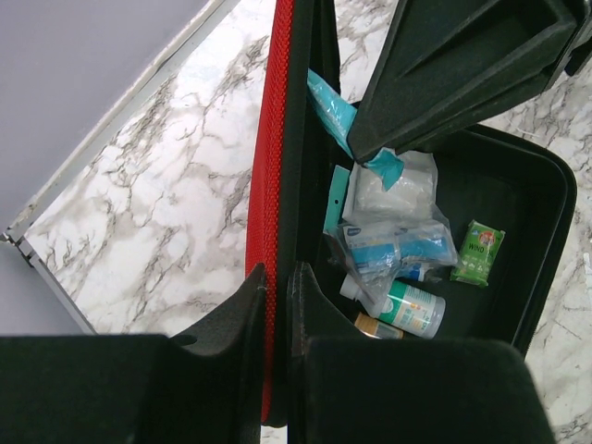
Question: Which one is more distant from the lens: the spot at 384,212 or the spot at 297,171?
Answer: the spot at 384,212

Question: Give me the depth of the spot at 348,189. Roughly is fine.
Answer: 39 cm

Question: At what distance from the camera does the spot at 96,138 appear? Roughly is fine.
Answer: 51 cm

